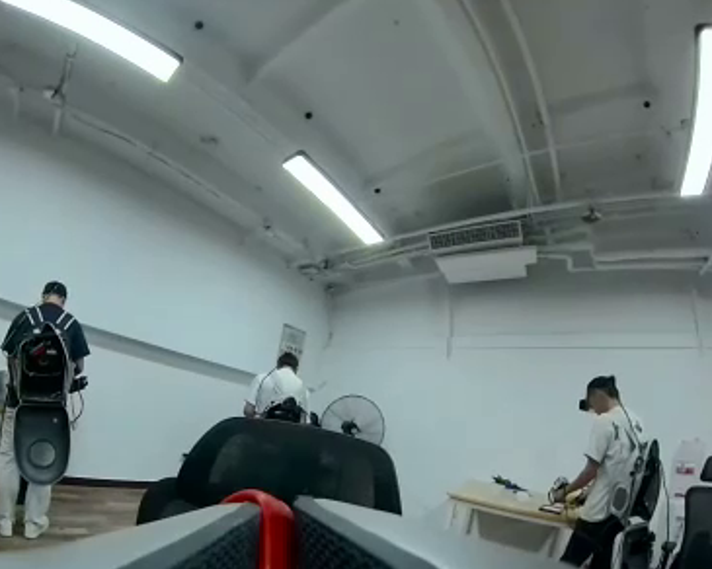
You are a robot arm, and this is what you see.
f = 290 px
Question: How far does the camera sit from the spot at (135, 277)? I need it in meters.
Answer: Around 2.288 m.

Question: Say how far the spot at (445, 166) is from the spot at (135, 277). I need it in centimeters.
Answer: That's roughly 308.7 cm.

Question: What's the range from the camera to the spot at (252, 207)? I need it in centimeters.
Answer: Approximately 305.3 cm.

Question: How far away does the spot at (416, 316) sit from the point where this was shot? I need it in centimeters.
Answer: About 383.3 cm.

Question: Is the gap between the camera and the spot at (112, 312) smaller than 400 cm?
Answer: Yes.

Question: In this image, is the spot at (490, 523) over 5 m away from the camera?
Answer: No.

